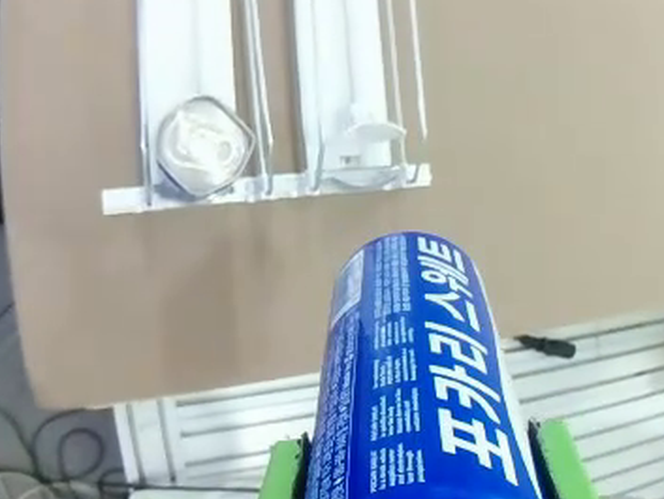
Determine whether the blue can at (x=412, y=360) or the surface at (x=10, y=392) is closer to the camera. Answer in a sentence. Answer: Between the surface at (x=10, y=392) and the blue can at (x=412, y=360), the nearer to the camera turns out to be the blue can at (x=412, y=360).
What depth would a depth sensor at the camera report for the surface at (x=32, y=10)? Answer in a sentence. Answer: The camera sees the surface at (x=32, y=10) at a depth of 457 millimeters.
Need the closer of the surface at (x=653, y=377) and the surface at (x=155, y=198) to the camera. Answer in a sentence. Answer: Between the surface at (x=653, y=377) and the surface at (x=155, y=198), the one closer to the camera is the surface at (x=155, y=198).
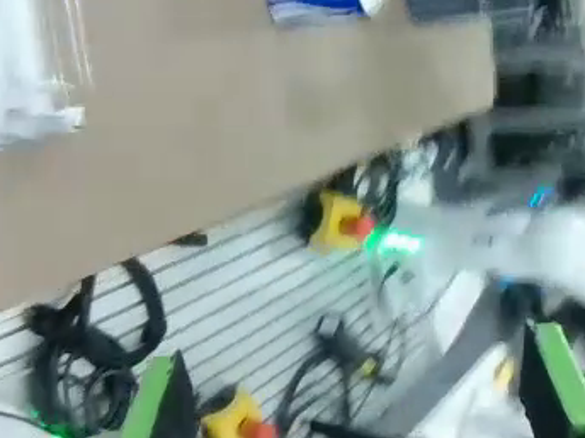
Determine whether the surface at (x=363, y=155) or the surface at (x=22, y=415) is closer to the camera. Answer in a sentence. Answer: Between the surface at (x=22, y=415) and the surface at (x=363, y=155), the nearer to the camera turns out to be the surface at (x=22, y=415).
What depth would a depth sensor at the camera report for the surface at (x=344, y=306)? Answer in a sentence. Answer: The camera sees the surface at (x=344, y=306) at a depth of 1073 millimeters.
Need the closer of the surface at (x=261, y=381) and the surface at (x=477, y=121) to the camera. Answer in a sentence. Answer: Between the surface at (x=261, y=381) and the surface at (x=477, y=121), the one closer to the camera is the surface at (x=261, y=381).
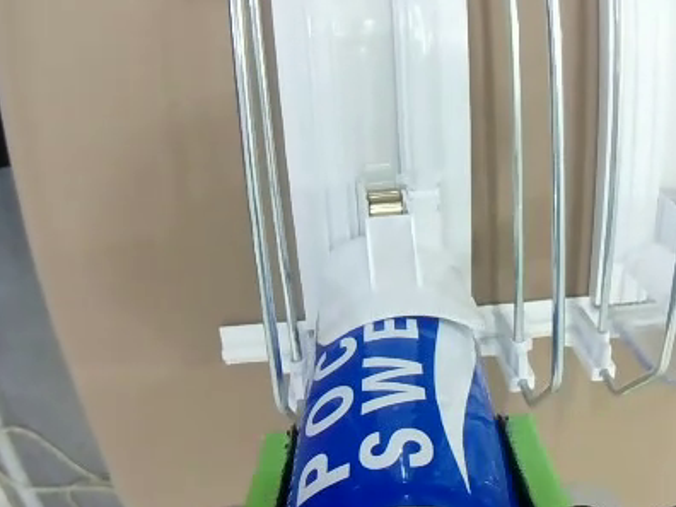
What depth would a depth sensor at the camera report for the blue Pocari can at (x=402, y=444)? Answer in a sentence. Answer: The camera sees the blue Pocari can at (x=402, y=444) at a depth of 111 millimeters.
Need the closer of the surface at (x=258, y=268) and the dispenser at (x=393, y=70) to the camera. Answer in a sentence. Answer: Between the surface at (x=258, y=268) and the dispenser at (x=393, y=70), the one closer to the camera is the dispenser at (x=393, y=70).
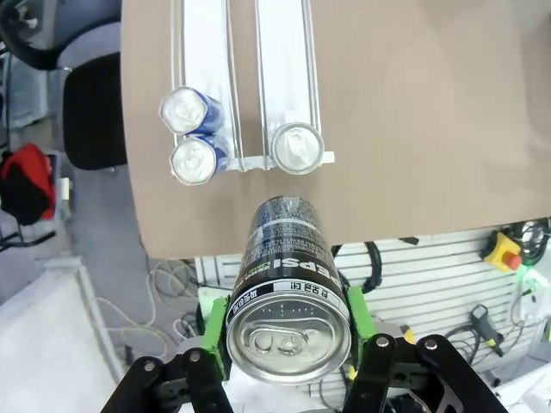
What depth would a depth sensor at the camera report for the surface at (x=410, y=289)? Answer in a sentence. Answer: The camera sees the surface at (x=410, y=289) at a depth of 687 millimeters.
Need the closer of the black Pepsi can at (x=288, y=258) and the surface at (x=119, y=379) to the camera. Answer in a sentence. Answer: Between the black Pepsi can at (x=288, y=258) and the surface at (x=119, y=379), the one closer to the camera is the black Pepsi can at (x=288, y=258).
